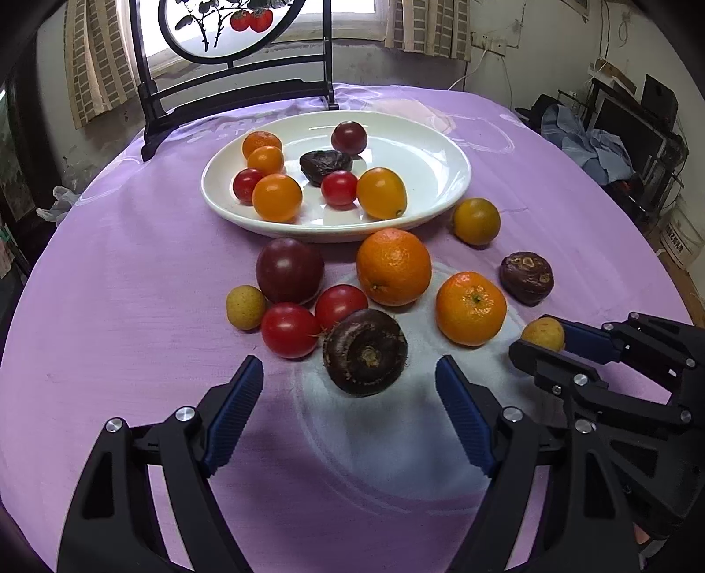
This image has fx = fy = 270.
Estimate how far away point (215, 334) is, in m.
0.15
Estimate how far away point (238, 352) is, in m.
0.15
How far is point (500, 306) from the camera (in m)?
0.13
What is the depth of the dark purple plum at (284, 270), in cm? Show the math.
Physical size ≈ 4.0 cm
Edges: (255, 270), (324, 272)
Apparent size = √((324 − 255)² + (272 − 270)²) = 69 px
Depth = focal length × physical size / apparent size = 270 × 4.0 / 69 = 15.7 cm
